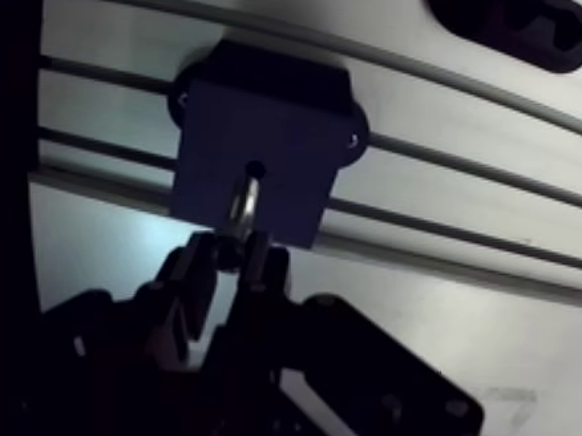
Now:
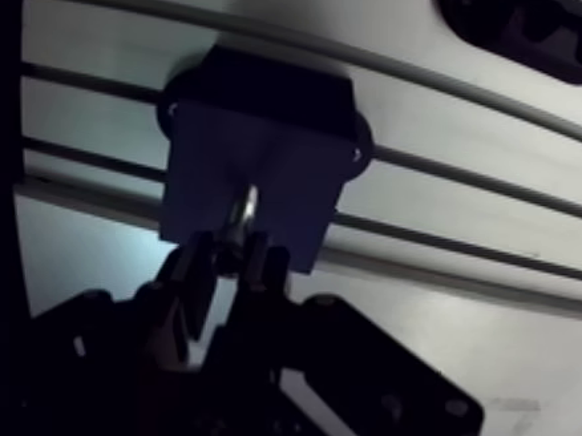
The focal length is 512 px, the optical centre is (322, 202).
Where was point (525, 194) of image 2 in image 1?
[515, 181]
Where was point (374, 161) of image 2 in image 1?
[369, 148]
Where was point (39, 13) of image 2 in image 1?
[58, 10]
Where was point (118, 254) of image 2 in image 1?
[128, 240]
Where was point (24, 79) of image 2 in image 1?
[42, 71]
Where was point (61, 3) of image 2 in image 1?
[80, 0]
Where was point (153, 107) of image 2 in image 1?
[165, 98]
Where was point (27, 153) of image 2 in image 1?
[42, 143]
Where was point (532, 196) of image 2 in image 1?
[521, 182]
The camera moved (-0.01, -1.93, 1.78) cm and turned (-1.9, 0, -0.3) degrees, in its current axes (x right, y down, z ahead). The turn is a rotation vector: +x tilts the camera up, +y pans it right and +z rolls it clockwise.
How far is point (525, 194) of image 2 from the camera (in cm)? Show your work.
Match in image 1: (515, 181)
Lens distortion: too large to triangulate
Depth by eye ≈ 30.6 cm
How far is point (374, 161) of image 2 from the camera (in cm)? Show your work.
Match in image 1: (369, 148)
Lens distortion: small
Corrected for the turn = (369, 148) rotated by (1.9, 0, 0.3) degrees = (370, 131)
Parallax in y = 131 − 161 = -30 px
Pixels from centre = 131 − 202 = -71 px
Depth = (focal length × move down − pixels from centre × move ahead) ÷ parallax = (512 × (-1.93) − (-71) × 1.78) ÷ (-30) = (-988.16 − (-126.38)) ÷ (-30) = -861.78 ÷ (-30) = 28.7 cm
